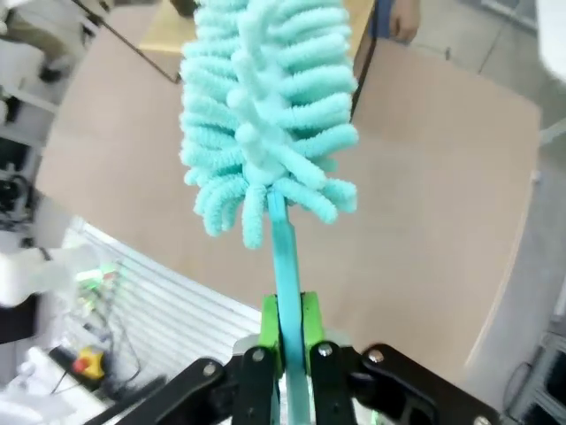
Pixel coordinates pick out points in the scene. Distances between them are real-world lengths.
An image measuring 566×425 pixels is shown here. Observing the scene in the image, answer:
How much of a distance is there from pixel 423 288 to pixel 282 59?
479mm

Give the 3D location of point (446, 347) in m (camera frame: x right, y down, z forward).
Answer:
(0.288, 0.210, 0.460)

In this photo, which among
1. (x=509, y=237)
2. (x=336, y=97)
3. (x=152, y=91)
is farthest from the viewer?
(x=152, y=91)

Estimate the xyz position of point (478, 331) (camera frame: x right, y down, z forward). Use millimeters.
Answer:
(342, 184, 445)

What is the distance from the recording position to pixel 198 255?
634 mm

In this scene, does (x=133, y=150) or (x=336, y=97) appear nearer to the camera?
(x=336, y=97)

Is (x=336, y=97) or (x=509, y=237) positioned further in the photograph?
(x=509, y=237)

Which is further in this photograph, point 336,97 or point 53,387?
point 53,387

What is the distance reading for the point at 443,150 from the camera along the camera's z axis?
0.493m

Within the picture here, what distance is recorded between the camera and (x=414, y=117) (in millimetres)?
519

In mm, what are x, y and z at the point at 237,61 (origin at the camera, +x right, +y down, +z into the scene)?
(-12, -54, 99)

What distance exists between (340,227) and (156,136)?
0.427 metres

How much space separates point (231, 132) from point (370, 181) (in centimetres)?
45.5

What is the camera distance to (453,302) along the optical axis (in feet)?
1.523

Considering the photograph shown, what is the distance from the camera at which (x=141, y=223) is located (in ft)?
2.143

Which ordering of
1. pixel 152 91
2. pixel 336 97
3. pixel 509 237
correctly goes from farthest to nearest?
1. pixel 152 91
2. pixel 509 237
3. pixel 336 97

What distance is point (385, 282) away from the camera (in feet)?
1.675

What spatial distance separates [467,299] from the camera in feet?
1.494

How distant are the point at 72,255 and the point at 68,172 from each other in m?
0.221

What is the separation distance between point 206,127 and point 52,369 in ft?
3.313

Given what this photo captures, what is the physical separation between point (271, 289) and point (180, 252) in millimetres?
202

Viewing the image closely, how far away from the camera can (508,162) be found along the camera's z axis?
447 millimetres

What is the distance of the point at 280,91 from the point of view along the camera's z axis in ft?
0.361
